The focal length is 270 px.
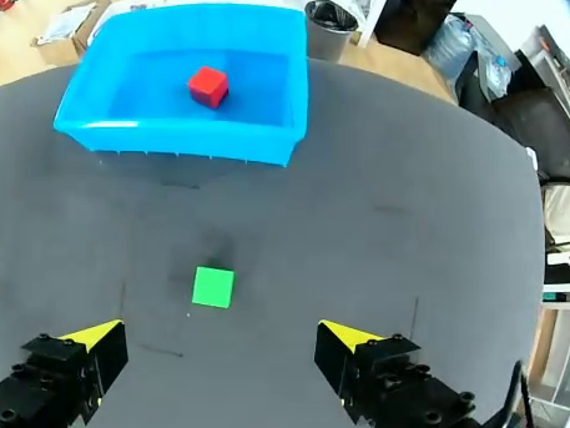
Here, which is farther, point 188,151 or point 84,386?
point 188,151

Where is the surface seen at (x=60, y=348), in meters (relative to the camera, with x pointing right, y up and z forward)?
(-0.062, -0.038, 0.047)

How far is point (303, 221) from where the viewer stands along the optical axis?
0.795ft

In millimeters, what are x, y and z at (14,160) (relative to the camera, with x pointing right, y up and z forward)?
(-353, 85, 207)

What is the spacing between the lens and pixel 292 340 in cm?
21.9

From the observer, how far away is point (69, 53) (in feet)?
2.738

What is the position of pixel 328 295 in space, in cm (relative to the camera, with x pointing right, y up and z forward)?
(4.2, -7.3, 23.2)

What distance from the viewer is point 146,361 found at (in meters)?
0.195

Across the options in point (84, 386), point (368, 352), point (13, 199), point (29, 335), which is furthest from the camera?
point (13, 199)

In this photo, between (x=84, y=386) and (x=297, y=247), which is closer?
(x=84, y=386)

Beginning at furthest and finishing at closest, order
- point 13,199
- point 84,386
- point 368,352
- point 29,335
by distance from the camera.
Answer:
point 13,199 > point 29,335 > point 368,352 > point 84,386

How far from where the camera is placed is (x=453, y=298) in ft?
0.817

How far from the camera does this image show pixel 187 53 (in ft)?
0.869

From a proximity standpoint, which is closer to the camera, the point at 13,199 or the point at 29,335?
the point at 29,335

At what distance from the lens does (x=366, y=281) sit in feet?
0.784

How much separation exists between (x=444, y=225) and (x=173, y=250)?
289 mm

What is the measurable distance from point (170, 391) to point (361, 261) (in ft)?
0.728

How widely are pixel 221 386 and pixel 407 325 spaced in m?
0.194

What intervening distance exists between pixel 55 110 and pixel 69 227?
178 mm

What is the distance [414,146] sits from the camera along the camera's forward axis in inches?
10.98

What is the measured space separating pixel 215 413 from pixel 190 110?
12.22 inches

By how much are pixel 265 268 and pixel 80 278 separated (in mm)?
188

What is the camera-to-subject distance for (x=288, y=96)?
260mm
